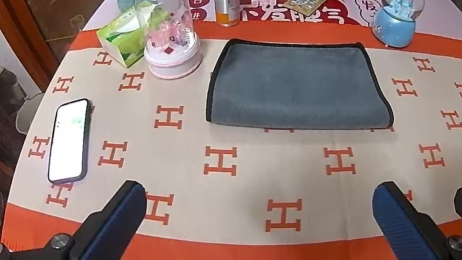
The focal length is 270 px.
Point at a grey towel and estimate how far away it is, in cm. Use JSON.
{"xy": [266, 85], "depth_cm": 45.0}
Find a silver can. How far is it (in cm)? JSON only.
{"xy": [227, 10], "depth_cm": 53.3}
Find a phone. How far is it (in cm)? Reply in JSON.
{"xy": [66, 159], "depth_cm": 35.8}
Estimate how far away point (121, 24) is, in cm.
46.6
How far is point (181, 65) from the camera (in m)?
0.456
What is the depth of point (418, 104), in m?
0.448
